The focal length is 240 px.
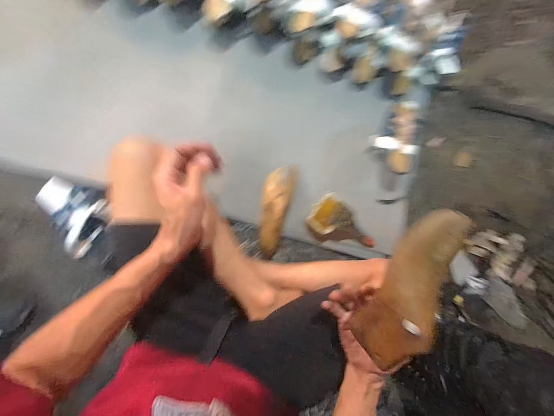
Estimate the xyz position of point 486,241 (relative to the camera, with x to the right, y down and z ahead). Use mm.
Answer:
(676, 109, 781)

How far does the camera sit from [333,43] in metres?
0.653

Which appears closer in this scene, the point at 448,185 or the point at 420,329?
the point at 420,329

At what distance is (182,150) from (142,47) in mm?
545

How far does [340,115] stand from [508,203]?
2.251 feet

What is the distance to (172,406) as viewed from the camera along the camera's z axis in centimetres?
24.6

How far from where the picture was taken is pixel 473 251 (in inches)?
29.06

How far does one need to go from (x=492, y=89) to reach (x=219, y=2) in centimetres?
101.4

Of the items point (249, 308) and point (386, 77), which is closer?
point (249, 308)

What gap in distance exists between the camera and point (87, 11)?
636 millimetres

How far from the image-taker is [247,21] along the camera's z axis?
0.615 m

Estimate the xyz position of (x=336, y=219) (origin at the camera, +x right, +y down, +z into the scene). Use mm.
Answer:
(150, 28, 607)

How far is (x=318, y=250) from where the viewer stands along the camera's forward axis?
66.6cm

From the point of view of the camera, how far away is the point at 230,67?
664 millimetres

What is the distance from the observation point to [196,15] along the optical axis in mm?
604

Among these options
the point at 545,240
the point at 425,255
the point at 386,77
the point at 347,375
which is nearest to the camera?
the point at 425,255

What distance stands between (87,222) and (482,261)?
41.89 inches

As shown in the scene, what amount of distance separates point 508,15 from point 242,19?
0.941 meters

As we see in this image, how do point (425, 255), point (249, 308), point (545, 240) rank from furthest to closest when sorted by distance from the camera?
1. point (545, 240)
2. point (249, 308)
3. point (425, 255)

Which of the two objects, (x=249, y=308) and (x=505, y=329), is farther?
(x=505, y=329)

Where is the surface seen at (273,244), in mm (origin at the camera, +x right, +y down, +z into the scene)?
(-8, 93, 616)

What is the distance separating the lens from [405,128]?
673 millimetres

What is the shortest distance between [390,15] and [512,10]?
0.550 metres
